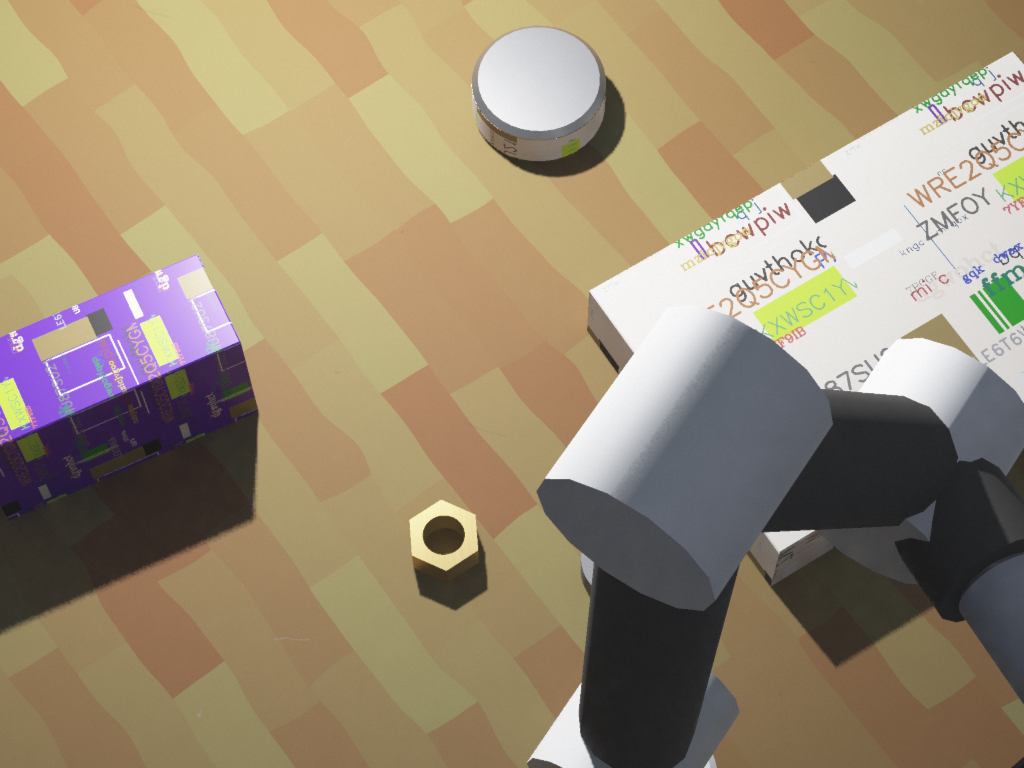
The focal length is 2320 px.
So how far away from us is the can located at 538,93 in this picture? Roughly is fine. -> 1.5 meters.
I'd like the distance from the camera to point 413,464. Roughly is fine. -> 1.4 meters.
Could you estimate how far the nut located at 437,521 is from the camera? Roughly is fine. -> 1.4 meters.
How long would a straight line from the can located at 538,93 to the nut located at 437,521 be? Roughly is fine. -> 0.3 meters.
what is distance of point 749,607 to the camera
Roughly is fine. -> 1.3 meters.
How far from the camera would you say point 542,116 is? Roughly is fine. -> 1.4 meters.
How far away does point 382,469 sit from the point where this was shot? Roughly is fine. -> 1.4 meters.
